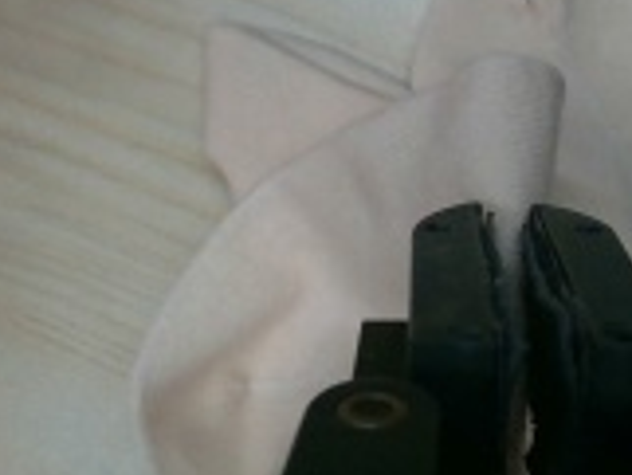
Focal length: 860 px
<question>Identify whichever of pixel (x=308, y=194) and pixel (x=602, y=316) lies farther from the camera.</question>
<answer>pixel (x=308, y=194)</answer>
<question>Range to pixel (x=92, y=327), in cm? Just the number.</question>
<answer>17.3</answer>
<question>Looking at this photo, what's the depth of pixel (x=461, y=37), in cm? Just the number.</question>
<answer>16.5</answer>
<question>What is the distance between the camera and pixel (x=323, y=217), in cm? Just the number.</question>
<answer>16.2</answer>
